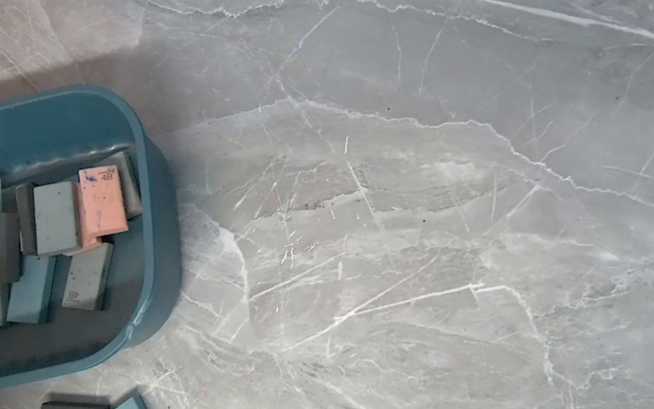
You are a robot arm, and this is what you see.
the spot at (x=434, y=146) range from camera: 0.329m
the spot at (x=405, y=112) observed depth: 0.338m
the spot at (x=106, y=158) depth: 0.346m
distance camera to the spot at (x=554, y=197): 0.311m
